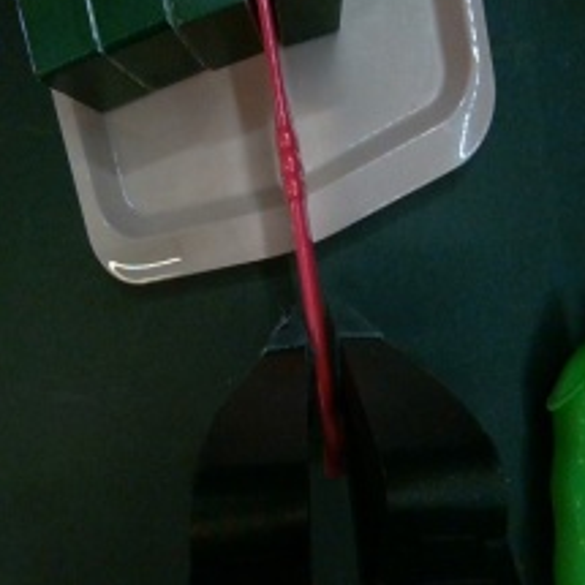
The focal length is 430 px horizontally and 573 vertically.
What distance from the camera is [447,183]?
0.17 meters

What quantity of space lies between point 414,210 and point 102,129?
0.13 metres

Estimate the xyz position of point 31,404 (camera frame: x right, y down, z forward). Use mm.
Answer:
(-114, 37, 187)

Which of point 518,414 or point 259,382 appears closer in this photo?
point 259,382

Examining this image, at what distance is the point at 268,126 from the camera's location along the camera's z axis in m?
0.17

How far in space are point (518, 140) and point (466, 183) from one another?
24mm

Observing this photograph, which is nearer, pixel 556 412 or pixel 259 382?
pixel 259 382

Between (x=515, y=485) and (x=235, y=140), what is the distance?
15.8cm

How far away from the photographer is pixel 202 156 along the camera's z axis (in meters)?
0.17

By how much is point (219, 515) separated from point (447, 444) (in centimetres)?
4.1

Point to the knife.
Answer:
(287, 164)

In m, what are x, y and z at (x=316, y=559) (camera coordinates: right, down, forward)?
(0.010, 0.085, 0.180)

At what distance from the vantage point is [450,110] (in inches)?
6.53

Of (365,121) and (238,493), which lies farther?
(365,121)

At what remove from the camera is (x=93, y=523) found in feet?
0.61

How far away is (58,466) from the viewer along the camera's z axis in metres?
0.19

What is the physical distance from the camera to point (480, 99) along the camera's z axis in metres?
0.16

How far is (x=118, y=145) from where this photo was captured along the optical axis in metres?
0.17
